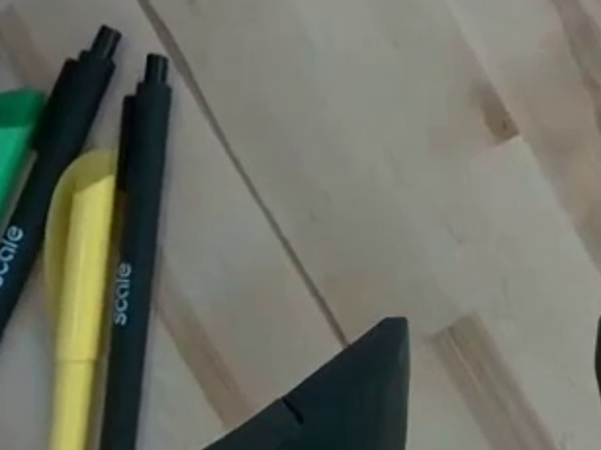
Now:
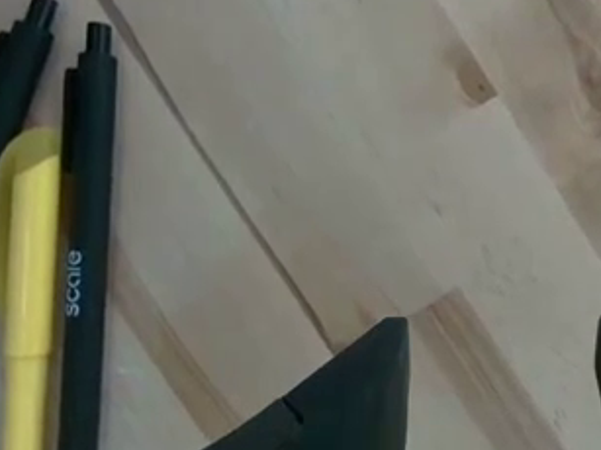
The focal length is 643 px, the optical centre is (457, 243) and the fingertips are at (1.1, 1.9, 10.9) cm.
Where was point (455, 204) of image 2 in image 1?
[475, 236]
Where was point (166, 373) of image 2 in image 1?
[199, 378]
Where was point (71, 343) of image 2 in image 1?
[116, 349]
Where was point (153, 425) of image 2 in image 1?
[185, 427]
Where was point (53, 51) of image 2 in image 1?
[114, 79]
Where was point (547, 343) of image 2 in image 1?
[556, 367]
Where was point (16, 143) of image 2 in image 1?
[77, 163]
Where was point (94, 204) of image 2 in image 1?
[144, 221]
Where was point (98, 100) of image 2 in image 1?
[153, 126]
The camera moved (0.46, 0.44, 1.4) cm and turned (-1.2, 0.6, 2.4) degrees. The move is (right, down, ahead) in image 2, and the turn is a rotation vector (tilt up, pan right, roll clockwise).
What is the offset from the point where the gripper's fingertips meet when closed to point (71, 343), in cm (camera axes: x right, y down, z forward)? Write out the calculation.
In image 1: (116, 349)
Lens distortion: small
Without the rotation = (116, 349) rotated by (1.2, -0.6, -2.4) degrees = (113, 350)
Disparity in x = 113 − 71 = 42 px
Pixels from centre = 113 − 457 = -344 px
Depth = (focal length × move right − pixels from centre × move ahead) ÷ disparity = (643 × 0.46 − (-344) × 1.4) ÷ 42 = (295.78 − (-481.6)) ÷ 42 = 777.38 ÷ 42 = 18.5 cm
Right of the camera = (x − centre x) × depth ÷ focal length = (71 − 457) × 18.5 ÷ 643 = -11.1 cm
Down from the camera = (y − centre y) × depth ÷ focal length = (343 − 243) × 18.5 ÷ 643 = 2.9 cm
Offset = (right, down, depth) − fingertips = (-11.1, 2.9, 18.5) − (1.1, 1.9, 10.9) = (-12.2, 1.0, 7.6) cm
Would closing now pinch that exact spot? no
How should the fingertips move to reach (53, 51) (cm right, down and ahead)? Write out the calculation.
In image 1: (114, 79)
Lens distortion: small
Without the rotation = (114, 79) rotated by (1.2, -0.6, -2.4) degrees = (96, 78)
Disparity in x = 96 − 53 = 43 px
Pixels from centre = 96 − 457 = -361 px
Depth = (focal length × move right − pixels from centre × move ahead) ÷ disparity = (643 × 0.46 − (-361) × 1.4) ÷ 43 = (295.78 − (-505.4)) ÷ 43 = 801.18 ÷ 43 = 18.6 cm
Right of the camera = (x − centre x) × depth ÷ focal length = (53 − 457) × 18.6 ÷ 643 = -11.7 cm
Down from the camera = (y − centre y) × depth ÷ focal length = (51 − 243) × 18.6 ÷ 643 = -5.6 cm
Offset = (right, down, depth) − fingertips = (-11.7, -5.6, 18.6) − (1.1, 1.9, 10.9) = (-12.8, -7.5, 7.7) cm
Would closing now pinch that exact spot? no
